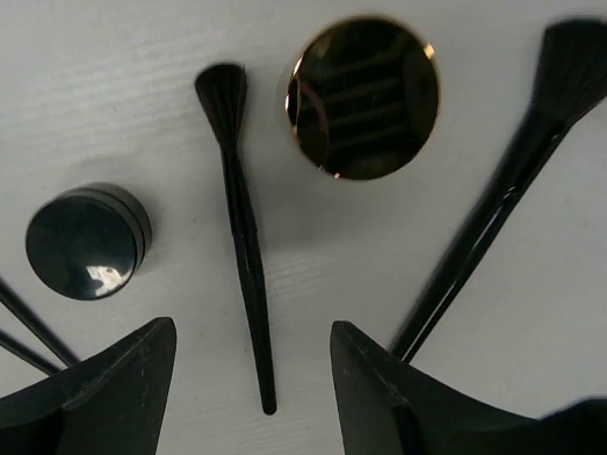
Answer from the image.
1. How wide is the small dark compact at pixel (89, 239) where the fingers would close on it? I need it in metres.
0.054
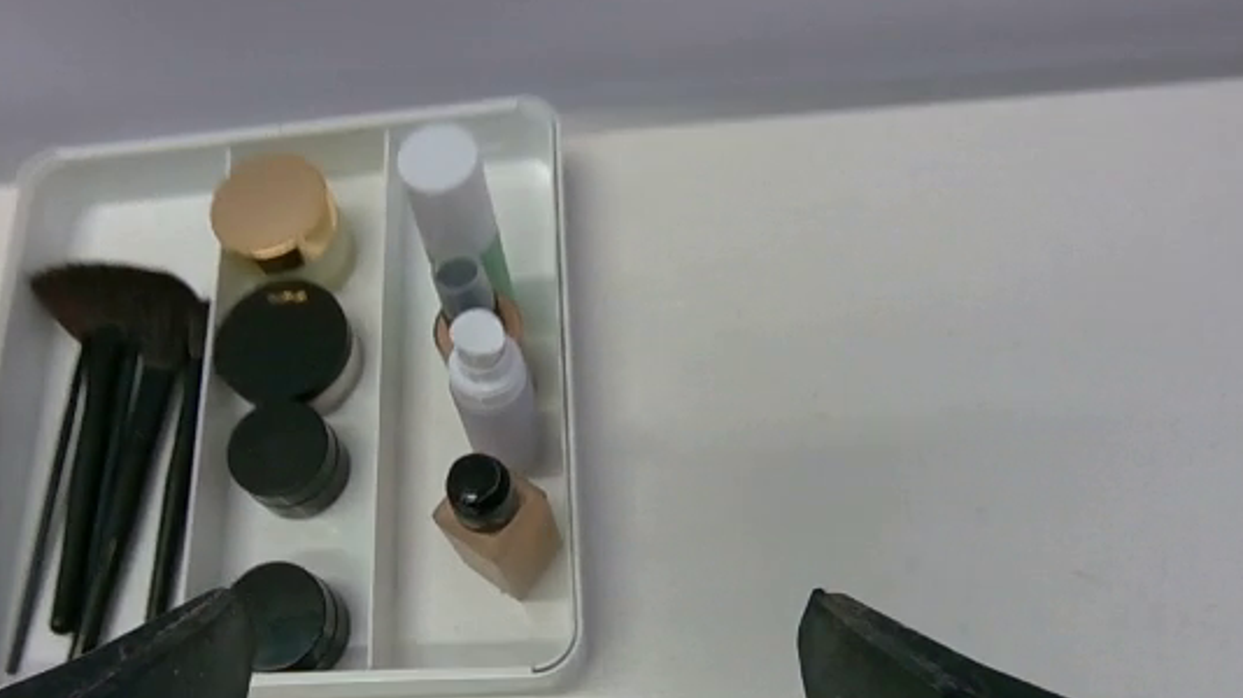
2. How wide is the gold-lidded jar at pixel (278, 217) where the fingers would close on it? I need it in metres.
0.067
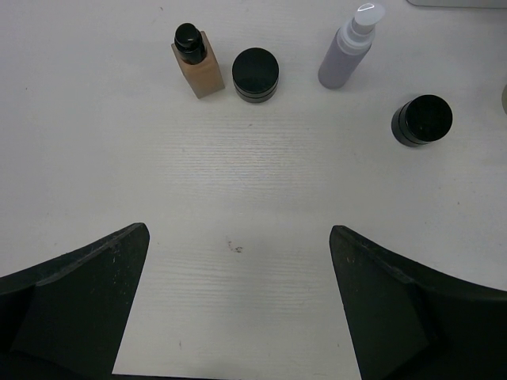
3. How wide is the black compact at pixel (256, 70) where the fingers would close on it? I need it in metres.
0.043
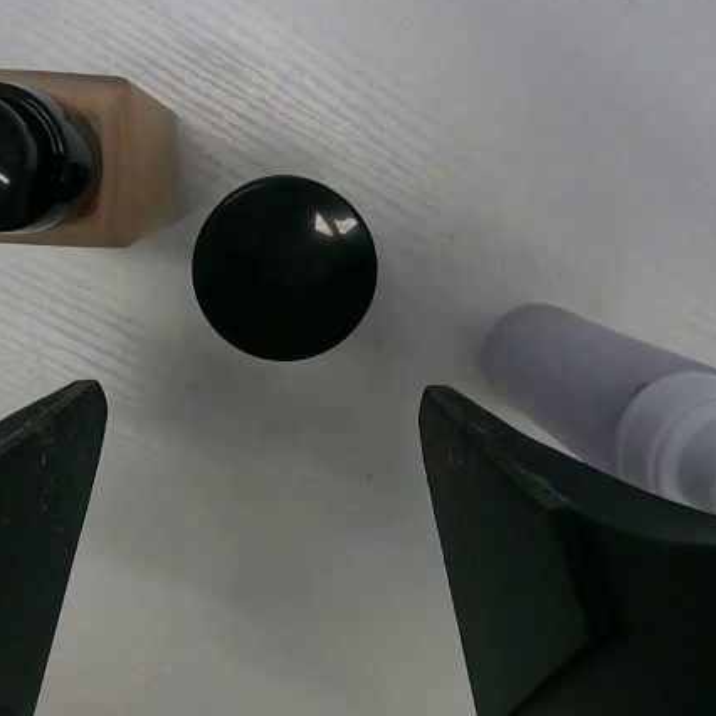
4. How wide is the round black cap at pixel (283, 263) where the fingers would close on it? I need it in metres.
0.042
